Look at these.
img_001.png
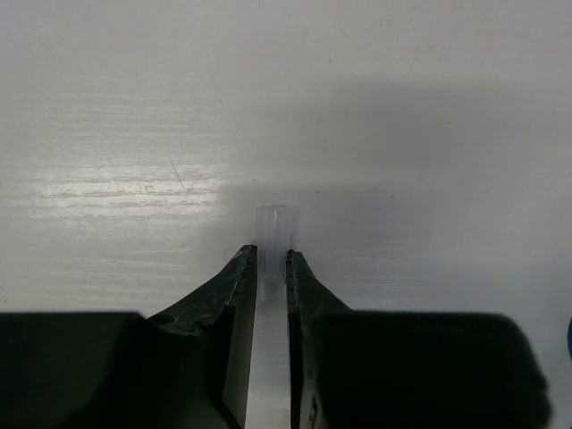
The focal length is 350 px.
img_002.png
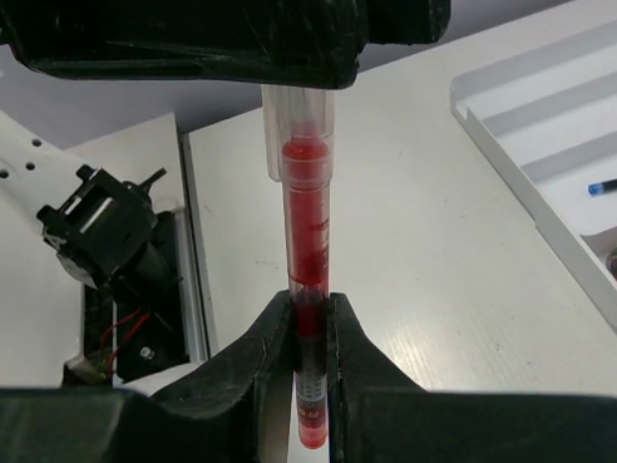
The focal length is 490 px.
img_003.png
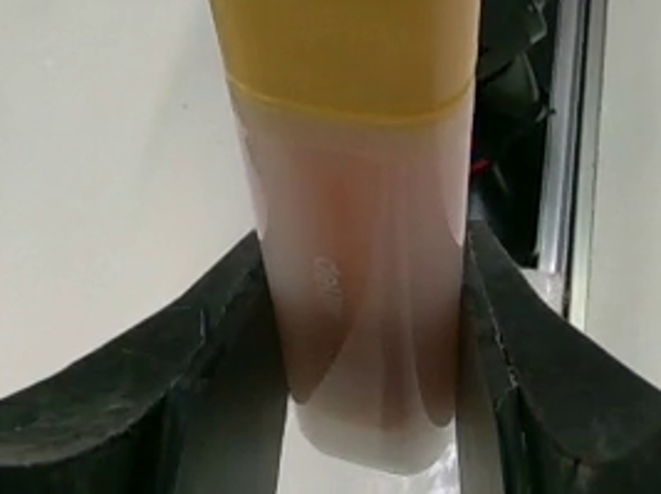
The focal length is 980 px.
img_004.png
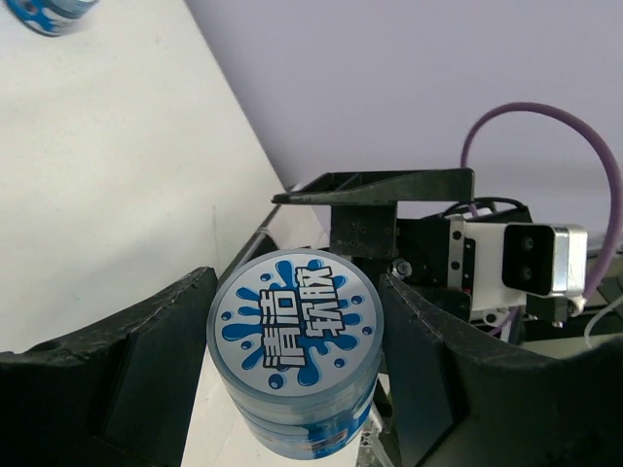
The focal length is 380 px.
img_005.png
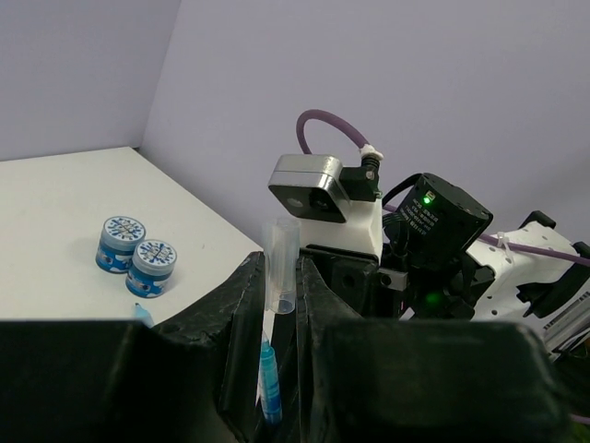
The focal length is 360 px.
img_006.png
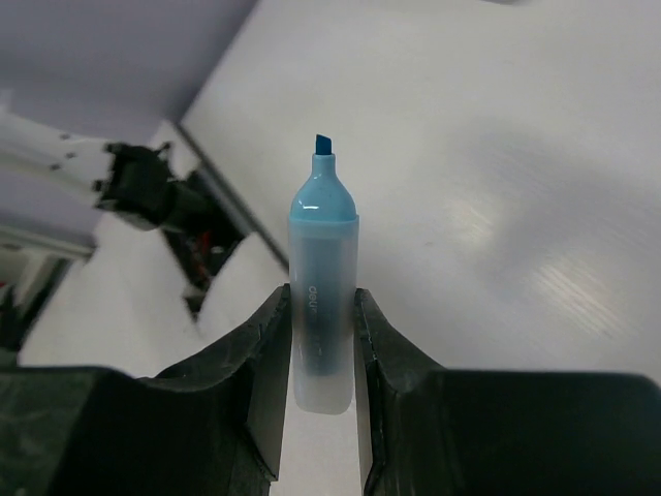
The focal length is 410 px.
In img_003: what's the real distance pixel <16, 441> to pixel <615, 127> about 51.8 centimetres
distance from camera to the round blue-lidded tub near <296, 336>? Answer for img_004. about 13.0 centimetres
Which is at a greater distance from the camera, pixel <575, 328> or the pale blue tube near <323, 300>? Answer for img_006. pixel <575, 328>
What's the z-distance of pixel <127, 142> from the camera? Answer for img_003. about 69.8 centimetres
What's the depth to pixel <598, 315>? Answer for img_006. about 26.2 centimetres
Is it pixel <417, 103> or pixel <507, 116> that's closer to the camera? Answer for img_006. pixel <507, 116>
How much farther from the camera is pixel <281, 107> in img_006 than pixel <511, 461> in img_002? 50.3 centimetres
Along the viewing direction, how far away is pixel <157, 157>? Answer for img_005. about 94.2 centimetres
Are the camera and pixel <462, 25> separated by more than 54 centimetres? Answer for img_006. no
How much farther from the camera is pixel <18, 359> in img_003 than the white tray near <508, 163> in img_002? 16.6 centimetres
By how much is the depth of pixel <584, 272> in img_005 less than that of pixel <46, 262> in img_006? 45.3 centimetres
